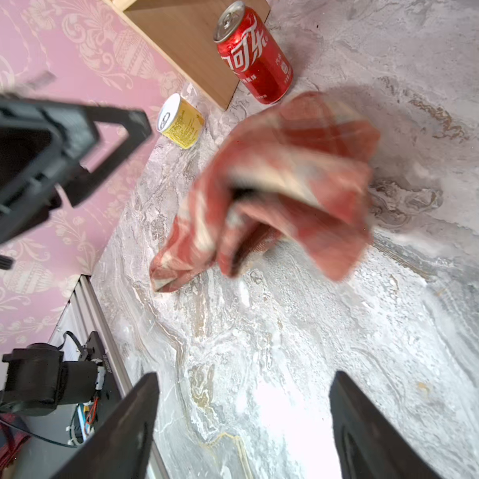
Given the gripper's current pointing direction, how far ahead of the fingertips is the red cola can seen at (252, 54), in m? 0.339 metres.
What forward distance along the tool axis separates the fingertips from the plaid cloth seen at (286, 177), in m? 0.107 metres.
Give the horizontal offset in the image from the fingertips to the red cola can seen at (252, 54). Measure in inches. 0.5 inches right.
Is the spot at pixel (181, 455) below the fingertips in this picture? Yes.
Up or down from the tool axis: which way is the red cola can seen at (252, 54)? Up.
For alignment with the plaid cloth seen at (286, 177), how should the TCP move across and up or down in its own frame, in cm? 2.8 centimetres right; 4.2 centimetres up.
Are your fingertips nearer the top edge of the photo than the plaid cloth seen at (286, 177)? No.
